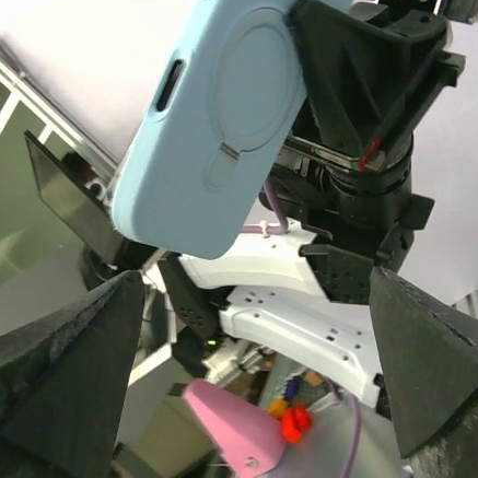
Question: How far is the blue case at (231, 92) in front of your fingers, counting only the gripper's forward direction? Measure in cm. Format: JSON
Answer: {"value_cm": 6.5}

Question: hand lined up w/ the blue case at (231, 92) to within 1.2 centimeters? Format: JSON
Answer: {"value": false}

